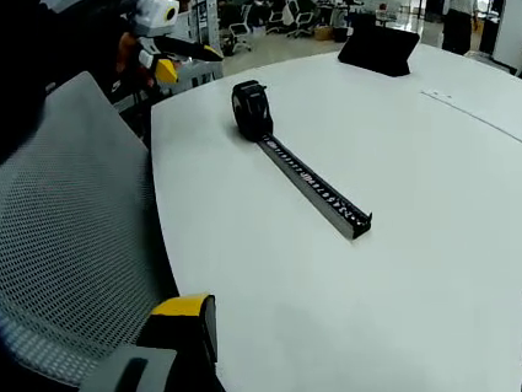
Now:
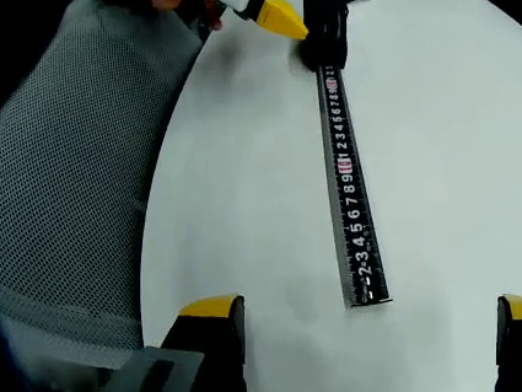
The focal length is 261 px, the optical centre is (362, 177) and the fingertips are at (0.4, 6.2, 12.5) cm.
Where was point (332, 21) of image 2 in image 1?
[257, 104]
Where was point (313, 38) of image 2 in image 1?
[244, 121]
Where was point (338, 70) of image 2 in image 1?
[272, 137]
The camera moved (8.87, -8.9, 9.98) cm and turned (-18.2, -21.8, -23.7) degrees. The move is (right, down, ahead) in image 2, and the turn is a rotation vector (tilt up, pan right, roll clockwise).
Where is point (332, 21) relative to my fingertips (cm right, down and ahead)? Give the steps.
In image 1: (257, 104)
Lens distortion: large, but it has little effect on this depth
With the camera's turn undone = (257, 104) rotated by (18.2, 21.8, 23.7) degrees = (411, -10)
Shift in x = 411 - 332 = 79 px
Pixels from centre = 411 - 362 = 49 px
Depth = (focal length * move right - pixels from centre * move ahead) / shift = (261 * 8.87 - 49 * 9.98) / 79 = (2315.07 - 489.02) / 79 = 1826.05 / 79 = 23.1 cm
Right of the camera ~ -3.1 cm
Down from the camera ~ -15.9 cm
Offset = (right, down, depth) - fingertips = (-3.1, -15.9, 23.1) - (0.4, 6.2, 12.5) = (-3.5, -22.1, 10.6) cm
Between the fingers? no
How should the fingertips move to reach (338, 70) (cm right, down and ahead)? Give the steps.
In image 1: (272, 137)
Lens distortion: small
With the camera's turn undone = (272, 137) rotated by (18.2, 21.8, 23.7) degrees = (412, 34)
Shift in x = 412 - 338 = 74 px
Pixels from centre = 412 - 362 = 50 px
Depth = (focal length * move right - pixels from centre * move ahead) / shift = (261 * 8.87 - 50 * 9.98) / 74 = (2315.07 - 499) / 74 = 1816.07 / 74 = 24.5 cm
Right of the camera ~ -2.4 cm
Down from the camera ~ -10.7 cm
Offset = (right, down, depth) - fingertips = (-2.4, -10.7, 24.5) - (0.4, 6.2, 12.5) = (-2.8, -16.9, 12.0) cm
Between the fingers? no
